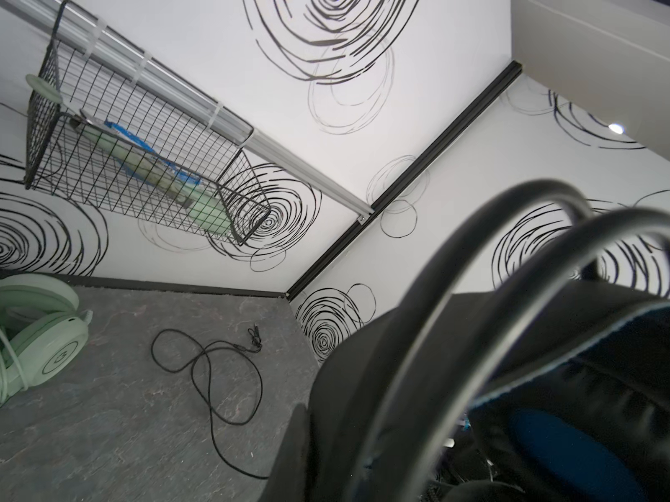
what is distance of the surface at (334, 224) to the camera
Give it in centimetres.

90.5

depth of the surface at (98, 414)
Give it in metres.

0.416

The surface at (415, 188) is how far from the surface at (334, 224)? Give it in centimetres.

27.0

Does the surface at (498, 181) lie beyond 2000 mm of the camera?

no

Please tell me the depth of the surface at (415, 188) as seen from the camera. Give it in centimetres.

89.1

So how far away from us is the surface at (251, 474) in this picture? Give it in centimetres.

53.1

